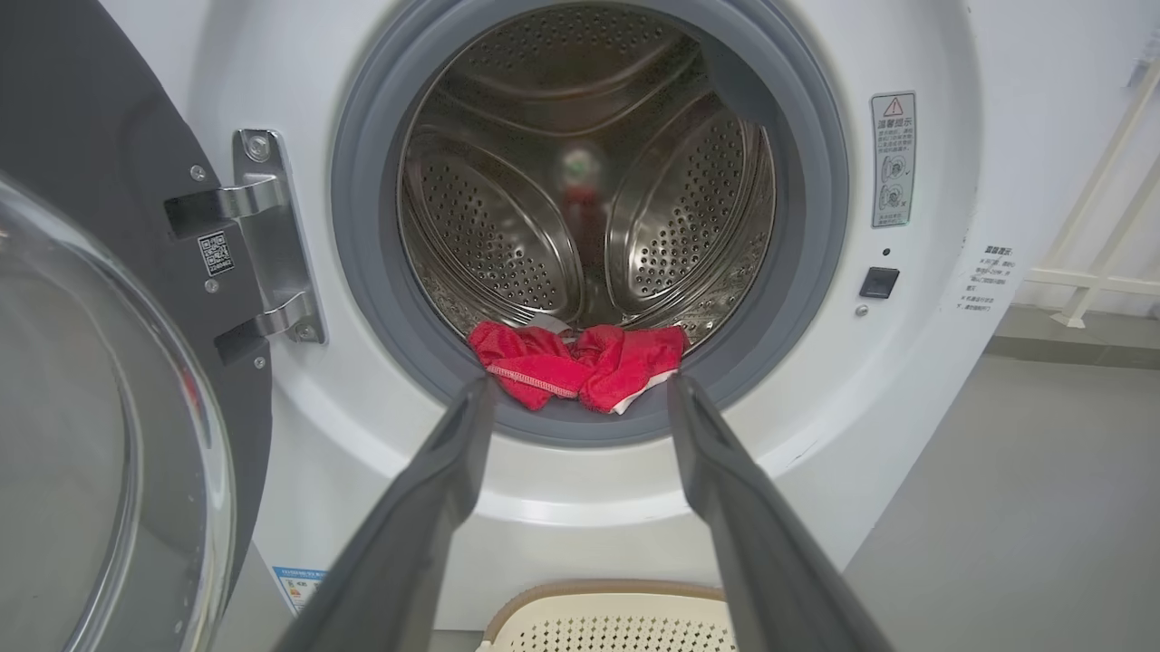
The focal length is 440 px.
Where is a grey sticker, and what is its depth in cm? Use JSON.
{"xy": [892, 107], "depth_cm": 25.1}
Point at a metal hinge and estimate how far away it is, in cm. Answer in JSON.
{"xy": [256, 205], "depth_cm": 24.7}
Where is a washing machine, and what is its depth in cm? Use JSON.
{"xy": [368, 173], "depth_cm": 26.3}
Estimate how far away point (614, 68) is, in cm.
50.7
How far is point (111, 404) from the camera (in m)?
0.177
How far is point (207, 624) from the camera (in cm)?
17.3
